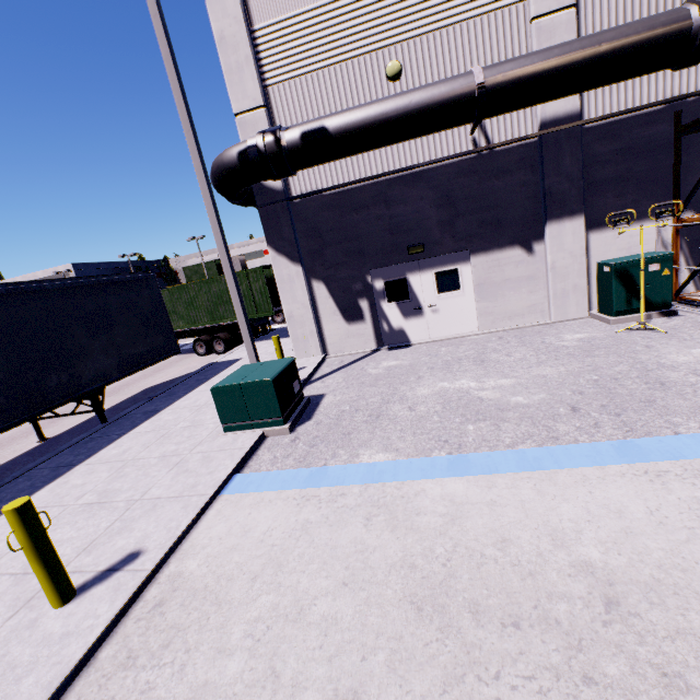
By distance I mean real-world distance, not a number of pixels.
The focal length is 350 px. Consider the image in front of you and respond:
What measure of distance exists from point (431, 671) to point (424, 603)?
499mm

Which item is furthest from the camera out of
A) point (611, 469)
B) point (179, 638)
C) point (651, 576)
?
point (611, 469)

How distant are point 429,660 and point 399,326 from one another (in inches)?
366

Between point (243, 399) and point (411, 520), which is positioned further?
point (243, 399)

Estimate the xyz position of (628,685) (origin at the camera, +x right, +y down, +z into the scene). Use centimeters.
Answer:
(173, 208, 218)

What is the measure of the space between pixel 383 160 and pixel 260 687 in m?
10.9

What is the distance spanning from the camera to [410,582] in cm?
315

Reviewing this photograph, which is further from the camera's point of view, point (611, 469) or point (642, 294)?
point (642, 294)

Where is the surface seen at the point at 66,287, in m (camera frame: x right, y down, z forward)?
(-6.95, -1.54, 8.57)

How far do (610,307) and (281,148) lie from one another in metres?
9.37

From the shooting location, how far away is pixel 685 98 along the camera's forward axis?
851 centimetres

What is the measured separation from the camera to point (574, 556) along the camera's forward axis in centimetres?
307

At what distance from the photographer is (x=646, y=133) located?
8.85 meters

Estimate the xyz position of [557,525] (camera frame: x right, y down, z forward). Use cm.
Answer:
(202, 171, 342)

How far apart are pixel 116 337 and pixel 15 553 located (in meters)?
6.36

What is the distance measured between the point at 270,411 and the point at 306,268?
19.2 ft

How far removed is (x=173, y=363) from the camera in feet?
57.2

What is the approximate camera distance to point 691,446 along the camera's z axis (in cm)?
409

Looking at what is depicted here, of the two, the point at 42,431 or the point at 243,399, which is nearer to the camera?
the point at 243,399

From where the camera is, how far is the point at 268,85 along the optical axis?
9.92 metres

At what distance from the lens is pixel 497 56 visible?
29.2 feet

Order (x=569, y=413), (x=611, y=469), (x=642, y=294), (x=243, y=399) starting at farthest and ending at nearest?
(x=642, y=294) > (x=243, y=399) > (x=569, y=413) > (x=611, y=469)

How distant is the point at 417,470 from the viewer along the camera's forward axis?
471 centimetres
